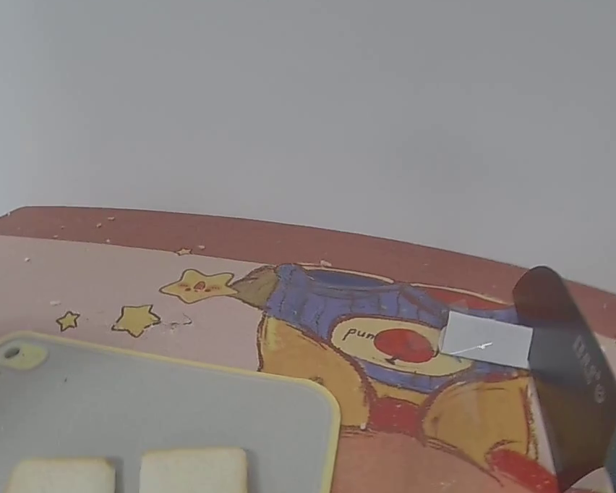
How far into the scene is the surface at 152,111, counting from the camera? ~452mm
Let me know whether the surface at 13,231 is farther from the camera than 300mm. Yes
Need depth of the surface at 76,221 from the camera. ~479mm
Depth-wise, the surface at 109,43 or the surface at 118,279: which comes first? The surface at 118,279
